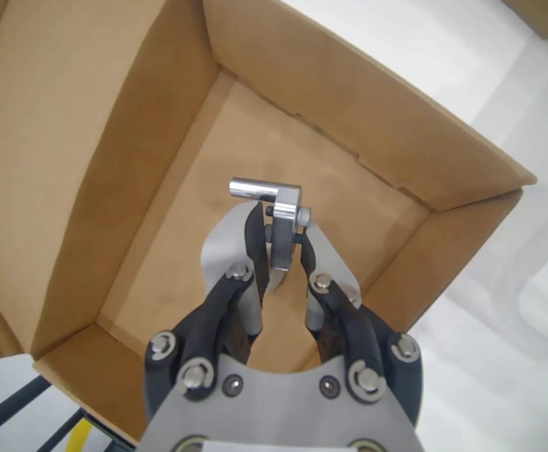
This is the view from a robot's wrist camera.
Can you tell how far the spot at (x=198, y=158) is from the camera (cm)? 19.2 cm from the camera.
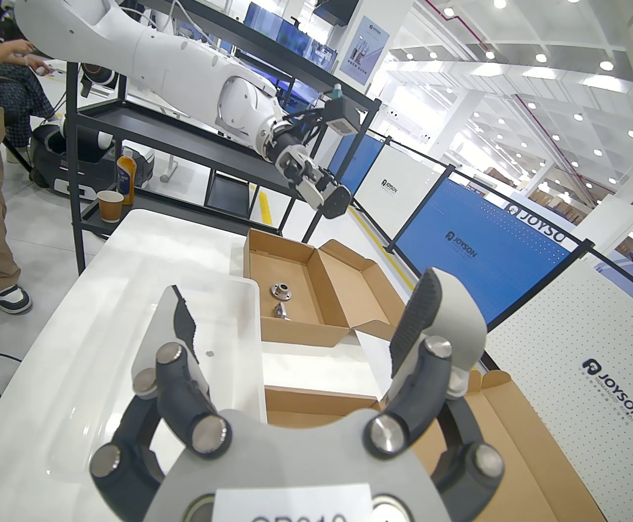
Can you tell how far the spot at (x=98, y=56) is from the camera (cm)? 34.2 cm from the camera.
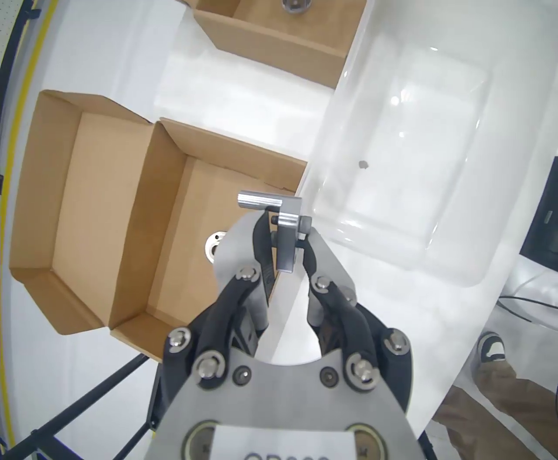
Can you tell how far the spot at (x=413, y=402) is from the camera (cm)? 30.0 cm from the camera.
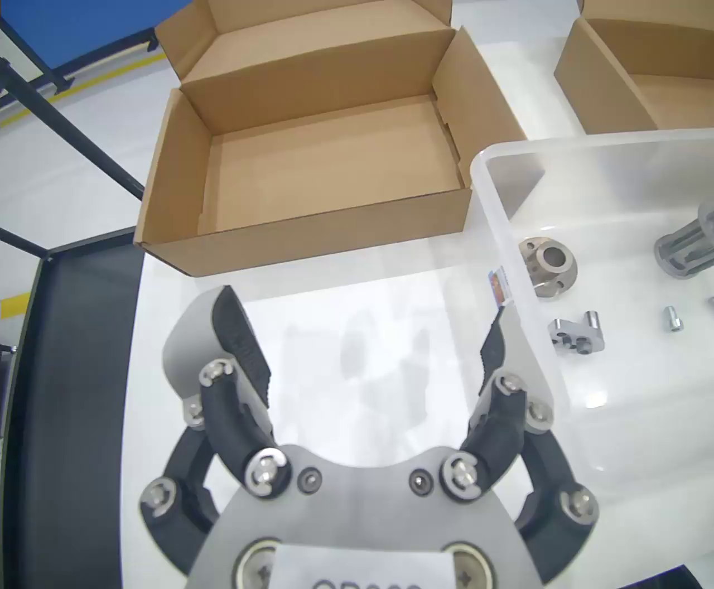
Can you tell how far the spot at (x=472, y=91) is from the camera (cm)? 24.3 cm from the camera.
